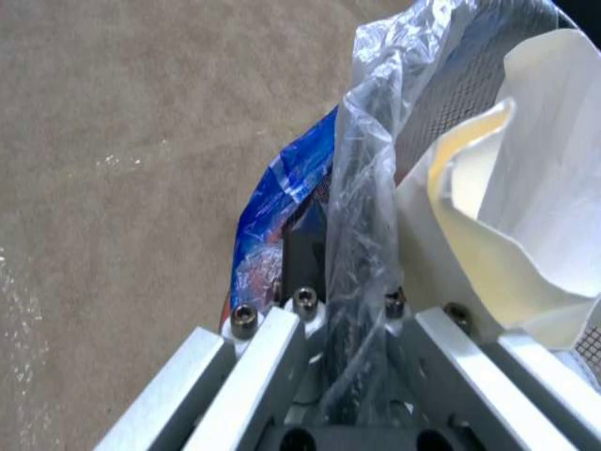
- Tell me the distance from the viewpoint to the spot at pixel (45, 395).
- around 41.4 centimeters
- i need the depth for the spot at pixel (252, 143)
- around 75.1 centimeters
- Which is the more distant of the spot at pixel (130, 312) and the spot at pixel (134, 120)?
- the spot at pixel (134, 120)
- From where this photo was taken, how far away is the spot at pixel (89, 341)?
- around 45.8 centimeters
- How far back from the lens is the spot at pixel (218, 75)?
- around 82.6 centimeters
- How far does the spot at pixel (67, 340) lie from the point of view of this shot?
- around 45.0 centimeters
